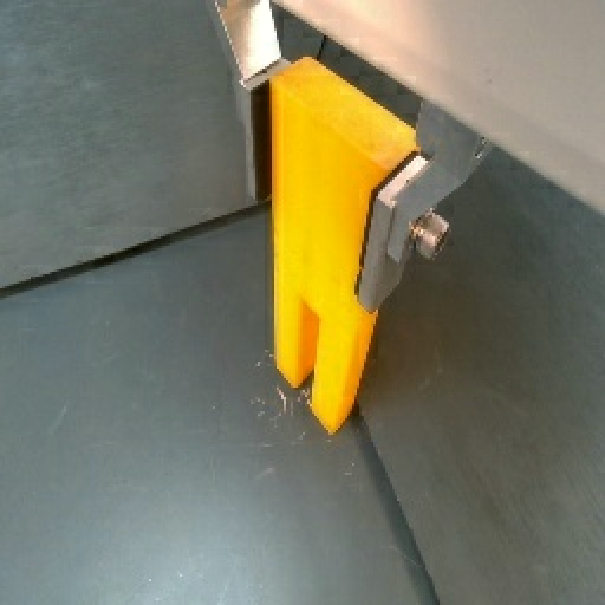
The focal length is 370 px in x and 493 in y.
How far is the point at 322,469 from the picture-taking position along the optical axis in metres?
0.219

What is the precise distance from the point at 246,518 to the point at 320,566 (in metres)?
0.044

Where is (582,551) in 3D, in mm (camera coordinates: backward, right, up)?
(-148, 116, -75)

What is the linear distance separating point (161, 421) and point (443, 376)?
16.8cm

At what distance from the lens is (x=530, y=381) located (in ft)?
0.555

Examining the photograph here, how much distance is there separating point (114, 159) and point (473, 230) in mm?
253

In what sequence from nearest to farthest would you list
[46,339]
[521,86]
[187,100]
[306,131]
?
[521,86] < [306,131] < [46,339] < [187,100]

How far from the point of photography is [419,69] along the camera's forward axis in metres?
0.073

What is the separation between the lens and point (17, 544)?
0.652ft

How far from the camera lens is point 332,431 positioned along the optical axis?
22.7 cm

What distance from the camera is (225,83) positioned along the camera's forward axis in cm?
29.4

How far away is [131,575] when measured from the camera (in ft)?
0.630

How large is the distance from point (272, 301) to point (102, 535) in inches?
5.97

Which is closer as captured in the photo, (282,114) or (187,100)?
(282,114)

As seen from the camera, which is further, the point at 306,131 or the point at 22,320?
the point at 22,320

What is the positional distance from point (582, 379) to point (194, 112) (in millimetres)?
279

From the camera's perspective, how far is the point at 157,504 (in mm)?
209

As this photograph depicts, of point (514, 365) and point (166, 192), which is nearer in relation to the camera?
point (514, 365)

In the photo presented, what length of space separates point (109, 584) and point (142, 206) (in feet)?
0.642

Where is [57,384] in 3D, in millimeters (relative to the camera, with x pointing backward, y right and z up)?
(-243, -158, -39)

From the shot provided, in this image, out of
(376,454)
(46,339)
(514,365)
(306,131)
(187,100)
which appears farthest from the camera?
(187,100)

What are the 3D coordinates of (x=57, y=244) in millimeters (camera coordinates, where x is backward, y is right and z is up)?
(-277, -179, 34)

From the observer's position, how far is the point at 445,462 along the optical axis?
187 millimetres
